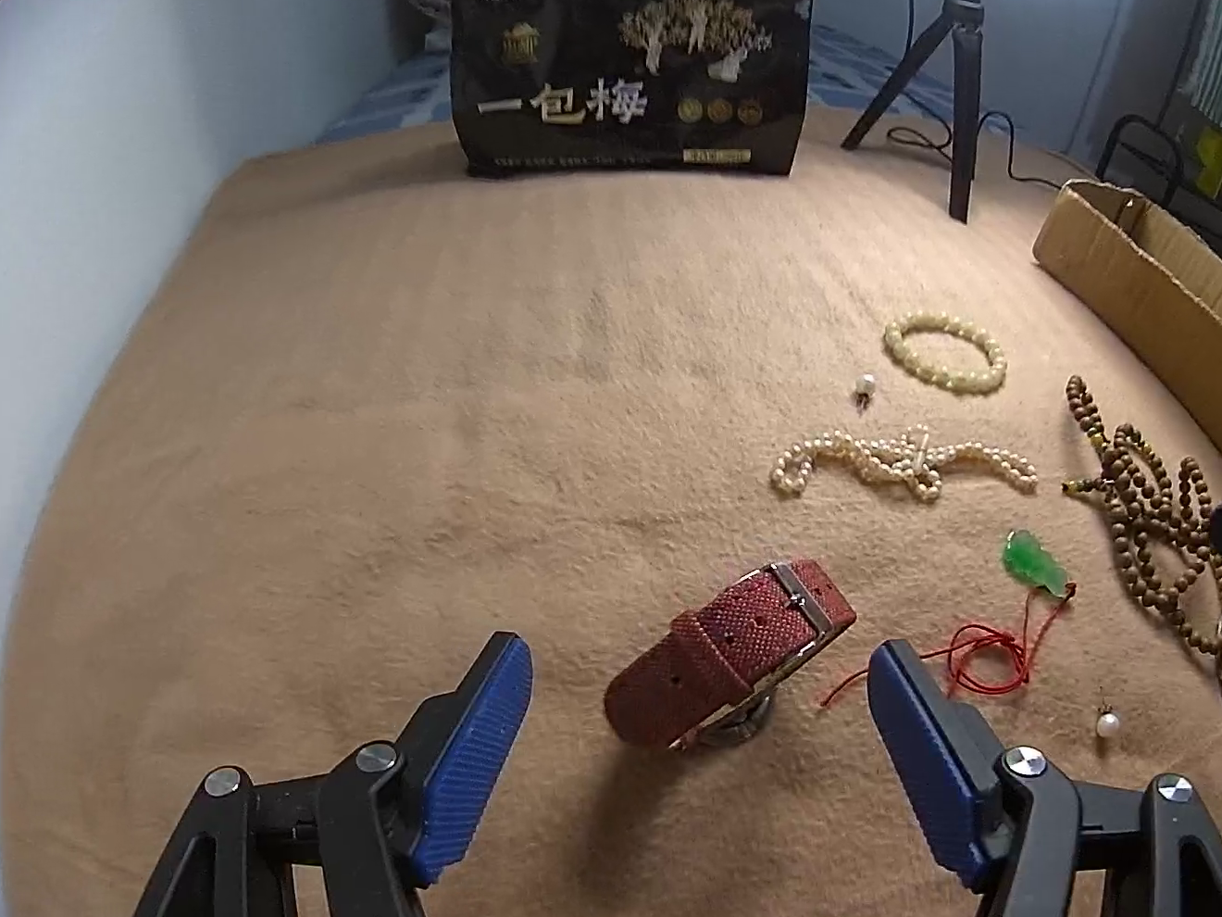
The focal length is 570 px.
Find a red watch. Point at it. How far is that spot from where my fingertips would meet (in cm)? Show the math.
Where the fingertips would meet: at (692, 645), depth ≈ 13.1 cm
Red watch: at (725, 654), depth ≈ 10.5 cm
Forward = object depth - fingertip depth = 10.5 - 13.1 = -2.6 cm
Right of the fingertips ≈ 0.6 cm
Down from the fingertips ≈ -0.5 cm
Distance = √(forward² + right² + down²) = √((-2.6)² + 0.6² + (-0.5)²) = 2.7 cm
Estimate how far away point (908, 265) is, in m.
0.288
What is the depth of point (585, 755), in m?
0.137
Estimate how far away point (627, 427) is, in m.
0.201
